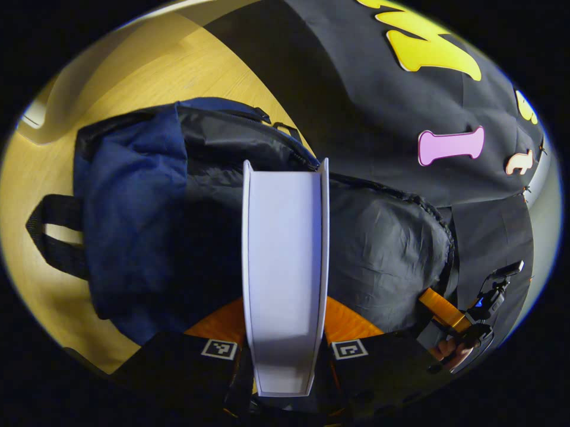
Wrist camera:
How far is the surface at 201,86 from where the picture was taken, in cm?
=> Around 19.4 centimeters.
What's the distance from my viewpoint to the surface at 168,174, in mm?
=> Around 132 millimeters.
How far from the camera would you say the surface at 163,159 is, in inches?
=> Around 4.9 inches.
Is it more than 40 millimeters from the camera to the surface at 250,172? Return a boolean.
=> True
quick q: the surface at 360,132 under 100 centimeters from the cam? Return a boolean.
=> True
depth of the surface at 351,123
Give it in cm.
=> Around 43.2 centimeters.
